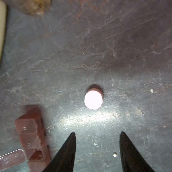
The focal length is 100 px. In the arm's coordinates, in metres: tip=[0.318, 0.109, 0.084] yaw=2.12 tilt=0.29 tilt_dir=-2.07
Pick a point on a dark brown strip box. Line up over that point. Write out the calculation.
Dark brown strip box: at (30, 134)
Where the gripper would land: (102, 104)
Gap right in the image ≈ -0.125 m
Gap up in the image ≈ -0.050 m
Image right, in the arm's axes = (cos(yaw), sin(yaw)) = (cos(2.12), sin(2.12)) = (-0.522, 0.853)
Image up, in the arm's axes = (-sin(yaw), cos(yaw)) = (-0.853, -0.522)
Move = gap right * image right + gap up * image up = -0.125 * (-0.522, 0.853) + (-0.050) * (-0.853, -0.522) = (0.108, -0.081) m
Goal = tip + move = (0.318, 0.109) + (0.108, -0.081) = (0.426, 0.028) m
Length of the move = sqrt(0.108^2 + (-0.081)^2) = 0.135 m
Lined up already (within 0.02 m)? 0.135 >= 0.02, so no
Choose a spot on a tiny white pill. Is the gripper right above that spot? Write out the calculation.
Tiny white pill: at (114, 155)
Where the gripper would land: (102, 104)
Gap right in the image ≈ 0.027 m
Gap up in the image ≈ -0.098 m
Image right, in the arm's axes = (cos(yaw), sin(yaw)) = (cos(2.12), sin(2.12)) = (-0.522, 0.853)
Image up, in the arm's axes = (-sin(yaw), cos(yaw)) = (-0.853, -0.522)
Move = gap right * image right + gap up * image up = 0.027 * (-0.522, 0.853) + (-0.098) * (-0.853, -0.522) = (0.070, 0.074) m
Goal = tip + move = (0.318, 0.109) + (0.070, 0.074) = (0.388, 0.183) m
Length of the move = sqrt(0.070^2 + 0.074^2) = 0.102 m
Lined up (within 0.02 m)? 0.102 >= 0.02, so no
